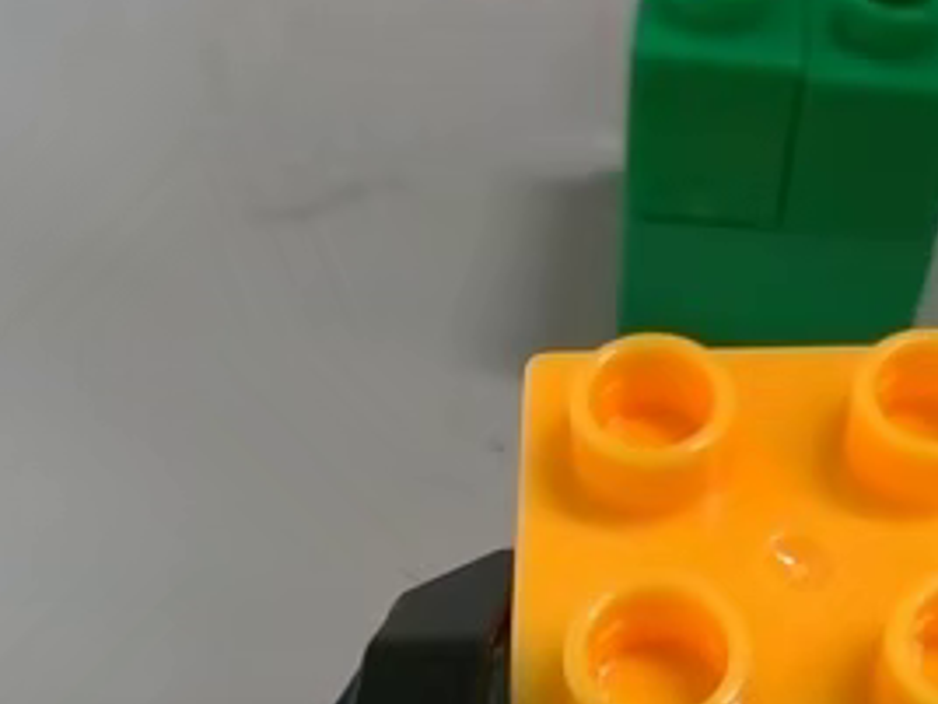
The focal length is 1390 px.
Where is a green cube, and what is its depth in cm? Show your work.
Position in the image: (719, 43)
Edges: (636, 29), (804, 40)
Size in pixels = √((804 - 636)² + (40 - 29)²) = 168 px
Actual size ≈ 1.5 cm
Distance from the camera = focal length · actual size / size in pixels = 1390 · 1.5 / 168 = 12.4 cm
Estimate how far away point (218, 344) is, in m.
0.15
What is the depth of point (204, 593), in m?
0.13
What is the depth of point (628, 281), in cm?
13.9
